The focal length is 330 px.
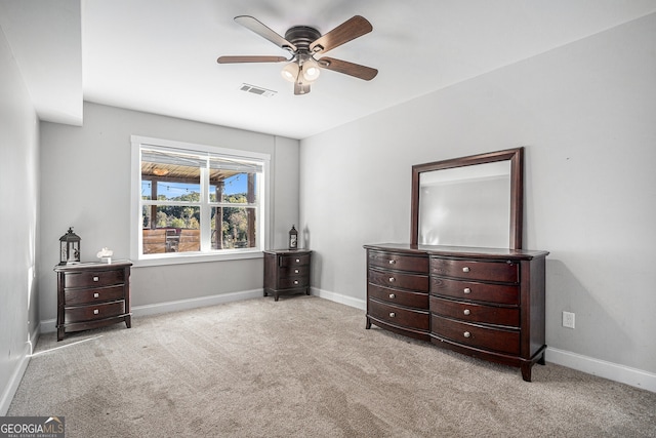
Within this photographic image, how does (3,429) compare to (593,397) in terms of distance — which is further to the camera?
(593,397)

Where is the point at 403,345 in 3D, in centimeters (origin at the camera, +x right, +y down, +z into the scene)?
(71, 119, 313)

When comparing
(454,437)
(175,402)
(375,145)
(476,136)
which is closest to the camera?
(454,437)

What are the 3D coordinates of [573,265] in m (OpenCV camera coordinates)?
(1.95, 0.37, 2.64)

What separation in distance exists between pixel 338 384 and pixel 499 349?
4.12 feet

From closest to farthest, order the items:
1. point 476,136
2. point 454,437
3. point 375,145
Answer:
point 454,437 → point 476,136 → point 375,145

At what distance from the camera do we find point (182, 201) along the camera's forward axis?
4625 millimetres

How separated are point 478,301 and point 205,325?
112 inches

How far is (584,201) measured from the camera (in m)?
2.60

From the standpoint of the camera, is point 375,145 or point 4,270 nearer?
point 4,270

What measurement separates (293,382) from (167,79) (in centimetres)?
300

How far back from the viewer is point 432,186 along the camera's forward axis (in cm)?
363

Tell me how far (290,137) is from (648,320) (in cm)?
477

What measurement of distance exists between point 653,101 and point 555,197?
0.86m

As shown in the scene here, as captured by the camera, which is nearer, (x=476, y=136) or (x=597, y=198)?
(x=597, y=198)

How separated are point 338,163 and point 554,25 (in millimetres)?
2947

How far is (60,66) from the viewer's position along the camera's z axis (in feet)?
8.07

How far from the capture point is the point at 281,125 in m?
4.86

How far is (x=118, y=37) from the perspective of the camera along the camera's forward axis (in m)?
2.52

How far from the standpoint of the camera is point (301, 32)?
241 cm

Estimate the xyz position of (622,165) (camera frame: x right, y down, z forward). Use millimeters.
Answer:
(2140, -387, 2422)

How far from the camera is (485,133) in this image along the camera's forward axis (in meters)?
3.20

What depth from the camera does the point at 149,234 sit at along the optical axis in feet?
14.4
